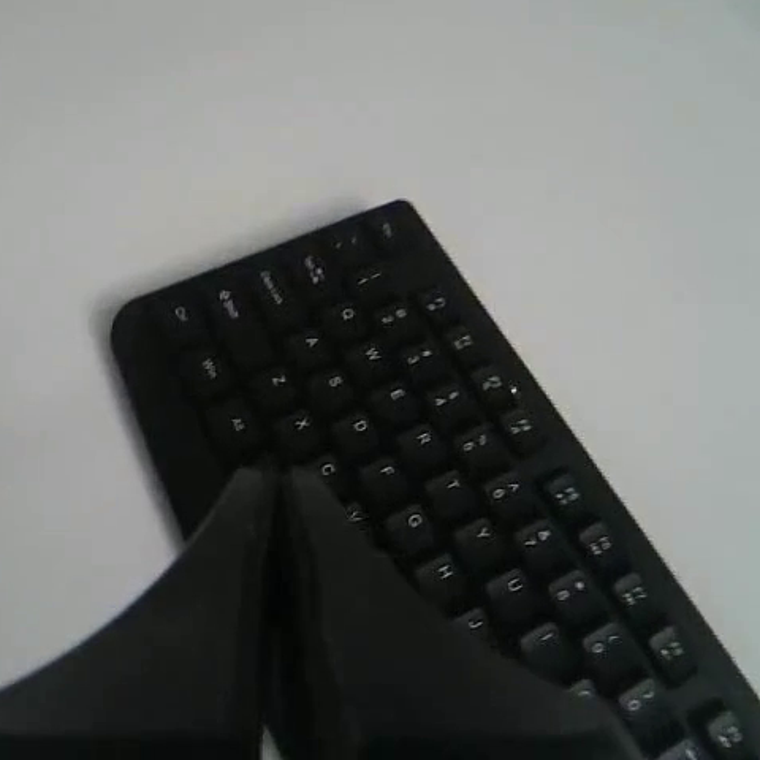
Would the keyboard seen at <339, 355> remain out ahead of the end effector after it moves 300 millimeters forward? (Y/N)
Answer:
N
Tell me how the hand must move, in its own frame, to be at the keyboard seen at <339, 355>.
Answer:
Go 28 millimeters right, 32 millimeters down and 176 millimeters forward.
